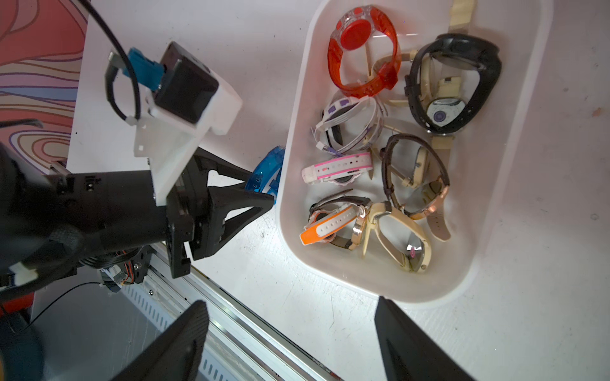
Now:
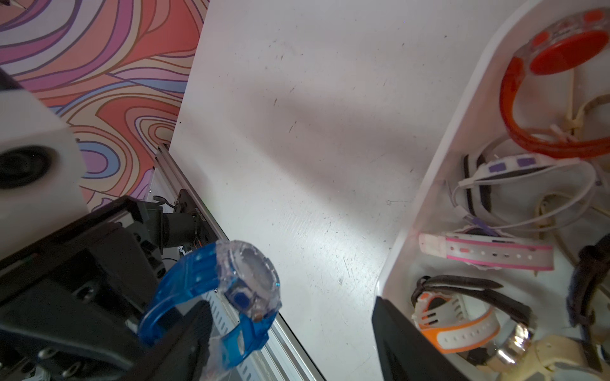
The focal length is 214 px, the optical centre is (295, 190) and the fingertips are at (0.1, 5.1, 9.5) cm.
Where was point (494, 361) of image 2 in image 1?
[353, 237]
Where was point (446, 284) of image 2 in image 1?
[324, 201]
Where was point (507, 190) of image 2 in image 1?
[349, 129]
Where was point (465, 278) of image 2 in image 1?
[334, 194]
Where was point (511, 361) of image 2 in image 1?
[360, 231]
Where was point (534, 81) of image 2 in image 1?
[348, 55]
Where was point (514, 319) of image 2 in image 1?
[358, 204]
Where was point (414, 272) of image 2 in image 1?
[308, 204]
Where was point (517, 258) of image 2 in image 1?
[351, 164]
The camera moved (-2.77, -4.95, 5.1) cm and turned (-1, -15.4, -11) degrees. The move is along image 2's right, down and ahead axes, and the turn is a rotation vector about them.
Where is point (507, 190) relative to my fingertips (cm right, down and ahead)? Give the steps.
Same point in image 1: (349, 129)
Lens distortion: small
With the camera's turn undone = (349, 129) rotated by (1, 15.4, 11) degrees = (430, 136)
Shift in x = 430 - 507 = -77 px
Pixels from centre = 430 - 295 = 135 px
Depth = (focal length * move right - pixels from centre * move ahead) / shift = (214 * (-2.77) - 135 * 5.1) / (-77) = (-592.78 - 688.5) / (-77) = -1281.28 / (-77) = 16.6 cm
Right of the camera = (x - centre x) * depth / focal length = (507 - 295) * 16.6 / 214 = 16.4 cm
Down from the camera = (y - centre y) * depth / focal length = (190 - 190) * 16.6 / 214 = 0.0 cm
From the fingertips = (right, down, depth) - fingertips = (16.4, 0.0, 16.6) - (0.1, 5.1, 9.5) = (16.3, -5.1, 7.1) cm
Between the fingers? no
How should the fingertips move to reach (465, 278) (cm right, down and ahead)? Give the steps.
Same point in image 1: (334, 194)
Lens distortion: small
With the camera's turn undone = (334, 194) rotated by (1, 15.4, 11) degrees = (396, 204)
Shift in y = 204 - 278 = -74 px
Pixels from centre = 204 - 190 = 14 px
Depth = (focal length * move down - pixels from centre * move ahead) / shift = (214 * (-4.95) - 14 * 5.1) / (-74) = (-1059.3 - 71.4) / (-74) = -1130.7 / (-74) = 15.3 cm
Right of the camera ≈ 12.2 cm
Down from the camera ≈ 5.9 cm
From the fingertips = (right, down, depth) - fingertips = (12.2, 5.9, 15.3) - (0.1, 5.1, 9.5) = (12.1, 0.8, 5.8) cm
Between the fingers? no
